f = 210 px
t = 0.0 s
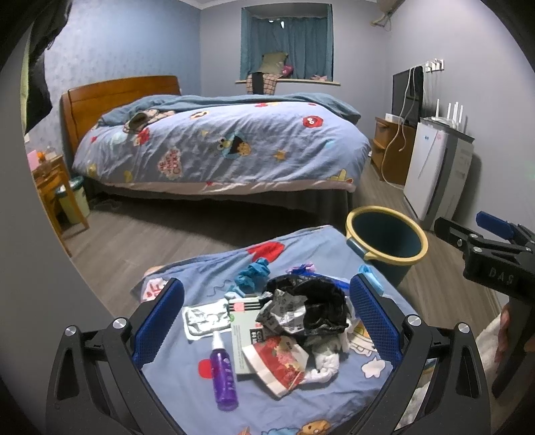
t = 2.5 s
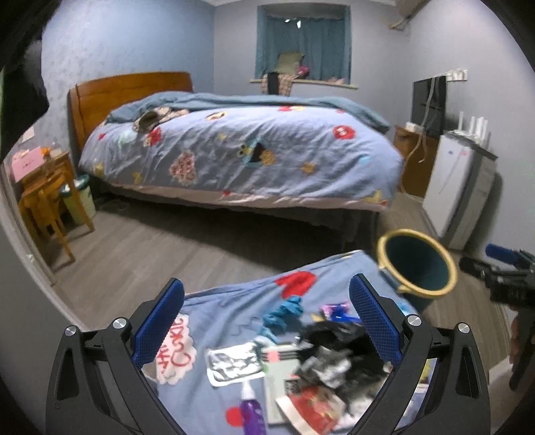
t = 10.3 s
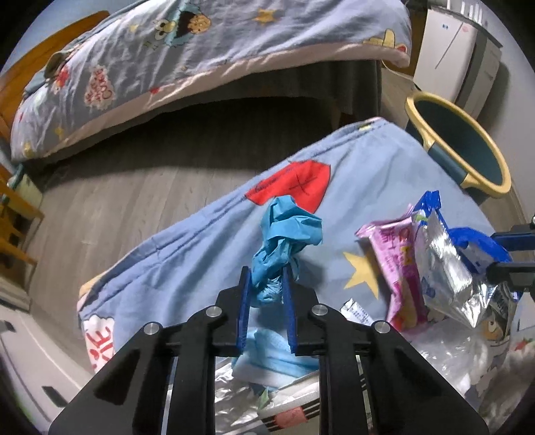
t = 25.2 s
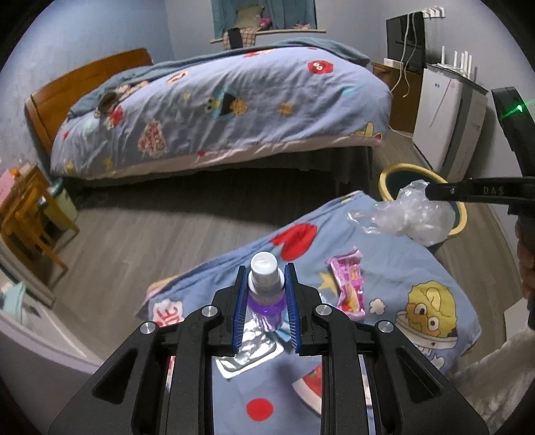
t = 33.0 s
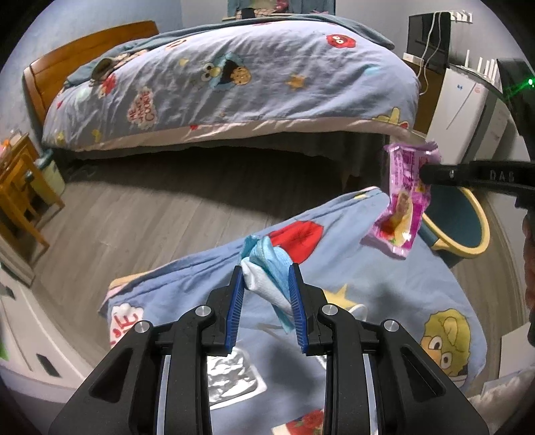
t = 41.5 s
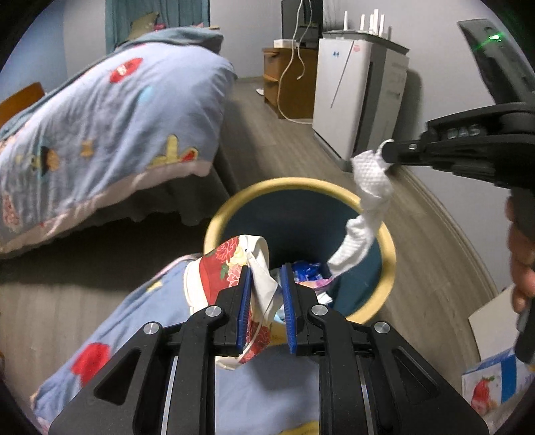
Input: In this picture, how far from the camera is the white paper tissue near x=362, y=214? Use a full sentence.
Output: From where the picture was taken, the white paper tissue near x=362, y=214 is about 18.6 centimeters away.
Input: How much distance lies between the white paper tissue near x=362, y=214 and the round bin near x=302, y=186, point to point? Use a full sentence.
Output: Between the white paper tissue near x=362, y=214 and the round bin near x=302, y=186, the distance is 17.2 centimeters.
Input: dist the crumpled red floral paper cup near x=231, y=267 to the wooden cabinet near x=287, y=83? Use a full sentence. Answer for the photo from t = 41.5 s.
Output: In the real scene, the crumpled red floral paper cup near x=231, y=267 and the wooden cabinet near x=287, y=83 are separated by 128.1 centimeters, point to point.
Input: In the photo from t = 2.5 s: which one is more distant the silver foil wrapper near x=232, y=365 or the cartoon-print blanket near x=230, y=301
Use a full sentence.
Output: Between the cartoon-print blanket near x=230, y=301 and the silver foil wrapper near x=232, y=365, the one that lies farther from the camera is the cartoon-print blanket.
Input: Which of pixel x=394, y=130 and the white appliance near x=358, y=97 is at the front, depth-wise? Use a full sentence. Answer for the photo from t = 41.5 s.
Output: Between pixel x=394, y=130 and the white appliance near x=358, y=97, the lens is nearest to the white appliance near x=358, y=97.
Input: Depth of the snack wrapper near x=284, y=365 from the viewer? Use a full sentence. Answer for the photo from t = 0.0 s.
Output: From the lens, the snack wrapper near x=284, y=365 is about 24.8 centimeters away.
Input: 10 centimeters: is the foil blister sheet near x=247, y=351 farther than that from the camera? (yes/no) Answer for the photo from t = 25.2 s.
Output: yes
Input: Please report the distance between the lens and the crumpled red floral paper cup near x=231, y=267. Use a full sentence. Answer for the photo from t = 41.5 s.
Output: Measured from the camera, the crumpled red floral paper cup near x=231, y=267 is 12.9 centimeters away.
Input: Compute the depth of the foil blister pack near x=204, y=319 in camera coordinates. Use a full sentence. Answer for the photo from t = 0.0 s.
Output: The range from the camera to the foil blister pack near x=204, y=319 is 32.8 centimeters.
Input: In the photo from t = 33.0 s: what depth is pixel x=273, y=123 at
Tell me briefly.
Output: The depth at pixel x=273, y=123 is 45.8 centimeters.
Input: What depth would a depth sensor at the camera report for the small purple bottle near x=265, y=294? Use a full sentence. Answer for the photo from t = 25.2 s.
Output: The range from the camera to the small purple bottle near x=265, y=294 is 11.3 centimeters.
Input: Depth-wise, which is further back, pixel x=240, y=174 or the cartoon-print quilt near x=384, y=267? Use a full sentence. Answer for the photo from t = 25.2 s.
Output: In terms of distance to the camera, between pixel x=240, y=174 and the cartoon-print quilt near x=384, y=267 the larger belongs to pixel x=240, y=174.
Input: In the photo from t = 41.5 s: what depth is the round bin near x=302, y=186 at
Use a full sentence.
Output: Relative to the camera, the round bin near x=302, y=186 sits at a depth of 34.6 centimeters.
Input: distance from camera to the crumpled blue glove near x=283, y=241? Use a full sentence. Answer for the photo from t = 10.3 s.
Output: The crumpled blue glove near x=283, y=241 appears at a camera distance of 11.9 centimeters.
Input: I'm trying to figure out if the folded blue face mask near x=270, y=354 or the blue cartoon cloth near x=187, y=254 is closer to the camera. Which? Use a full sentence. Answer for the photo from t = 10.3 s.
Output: Of the folded blue face mask near x=270, y=354 and the blue cartoon cloth near x=187, y=254, the shallower in depth is the folded blue face mask.
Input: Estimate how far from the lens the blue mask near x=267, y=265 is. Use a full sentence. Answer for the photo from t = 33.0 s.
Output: Seen from the camera, the blue mask near x=267, y=265 lies at a depth of 12.2 centimeters.
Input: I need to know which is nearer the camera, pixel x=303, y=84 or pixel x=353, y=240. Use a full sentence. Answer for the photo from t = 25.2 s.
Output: Of pixel x=303, y=84 and pixel x=353, y=240, the shallower in depth is pixel x=353, y=240.
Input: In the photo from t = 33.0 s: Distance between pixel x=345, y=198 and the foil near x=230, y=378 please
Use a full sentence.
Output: The foil near x=230, y=378 lies at a distance from pixel x=345, y=198 of about 31.9 centimeters.
